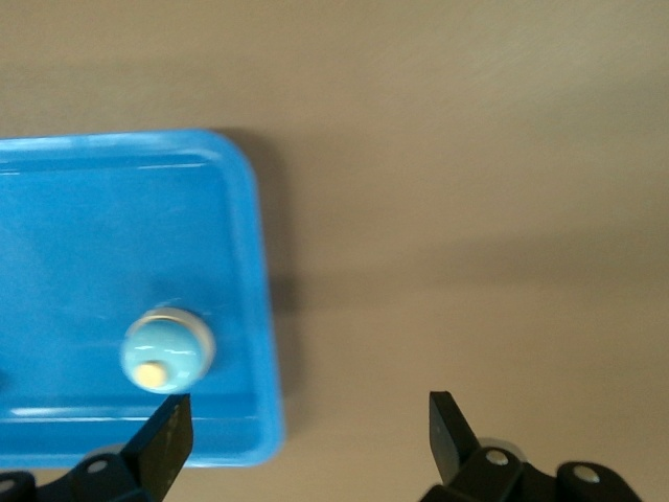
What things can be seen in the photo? A tray holding a small round object with a knob on top, on a plain surface, with two gripper fingers at the bottom edge.
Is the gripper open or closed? The gripper is open.
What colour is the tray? The tray is blue.
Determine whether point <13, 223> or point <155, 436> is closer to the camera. point <155, 436>
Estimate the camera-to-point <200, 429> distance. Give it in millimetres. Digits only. 341
